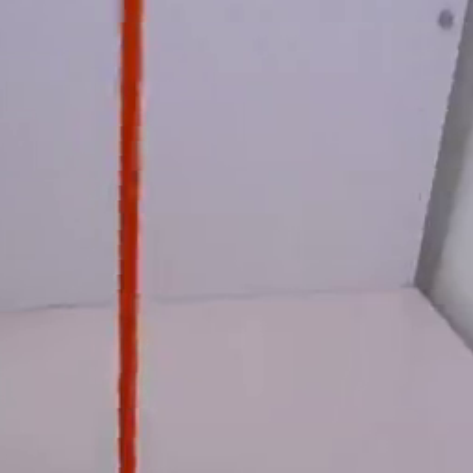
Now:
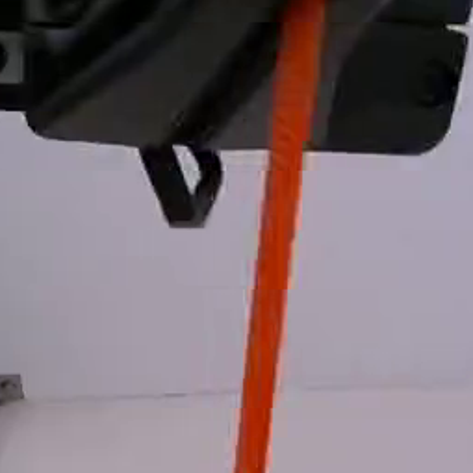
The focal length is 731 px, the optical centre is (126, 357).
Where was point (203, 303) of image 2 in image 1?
[95, 207]
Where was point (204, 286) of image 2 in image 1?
[97, 189]
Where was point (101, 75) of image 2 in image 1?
moved
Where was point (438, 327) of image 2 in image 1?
[323, 234]
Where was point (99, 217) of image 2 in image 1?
out of view
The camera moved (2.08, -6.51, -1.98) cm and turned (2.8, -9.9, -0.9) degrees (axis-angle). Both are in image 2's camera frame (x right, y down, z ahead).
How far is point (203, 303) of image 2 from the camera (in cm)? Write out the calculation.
Match in image 1: (95, 207)
Lens distortion: small
With the camera's turn undone = (95, 207) rotated by (-2.8, 9.9, 0.9) degrees = (224, 243)
Parallax in y = 243 - 303 = -60 px
Pixels from centre = 243 - 357 = -114 px
Depth = (focal length * move down - pixels from centre * move ahead) / parallax = (731 * (-6.51) - (-114) * (-1.98)) / (-60) = (-4758.81 - 225.72) / (-60) = -4984.53 / (-60) = 83.1 cm
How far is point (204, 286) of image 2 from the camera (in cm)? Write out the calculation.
Match in image 1: (97, 189)
Lens distortion: small
With the camera's turn undone = (97, 189) rotated by (-2.8, 9.9, 0.9) degrees = (226, 226)
Parallax in y = 226 - 286 = -60 px
Pixels from centre = 226 - 357 = -131 px
Depth = (focal length * move down - pixels from centre * move ahead) / parallax = (731 * (-6.51) - (-131) * (-1.98)) / (-60) = (-4758.81 - 259.38) / (-60) = -5018.19 / (-60) = 83.6 cm
